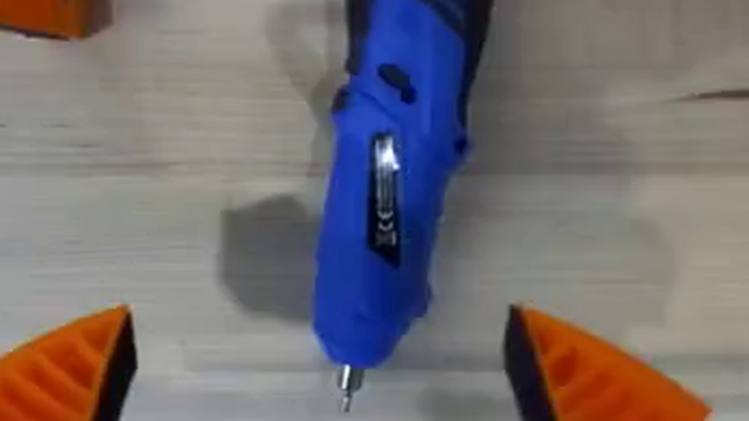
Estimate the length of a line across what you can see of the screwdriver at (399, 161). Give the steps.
Real size ≈ 4.6 cm
Edges: (333, 154), (453, 168)
Size in pixels = √((453 - 333)² + (168 - 154)²) = 121 px
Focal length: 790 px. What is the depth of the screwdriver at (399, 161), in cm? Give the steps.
Depth = focal length × real size / size in pixels = 790 × 4.6 / 121 = 30.0 cm
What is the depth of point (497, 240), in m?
0.34
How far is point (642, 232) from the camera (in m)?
0.34
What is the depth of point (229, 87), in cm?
33.3
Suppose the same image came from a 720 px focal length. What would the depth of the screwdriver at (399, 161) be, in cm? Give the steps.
Depth = focal length × real size / size in pixels = 720 × 4.6 / 121 = 27.4 cm
